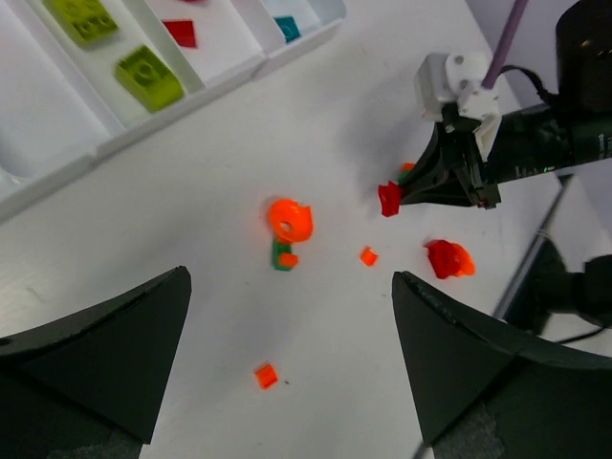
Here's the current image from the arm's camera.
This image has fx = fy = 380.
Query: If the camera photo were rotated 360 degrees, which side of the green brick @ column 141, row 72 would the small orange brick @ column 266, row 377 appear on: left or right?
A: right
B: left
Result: A
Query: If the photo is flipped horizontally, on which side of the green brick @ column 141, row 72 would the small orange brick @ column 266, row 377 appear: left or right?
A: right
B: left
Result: B
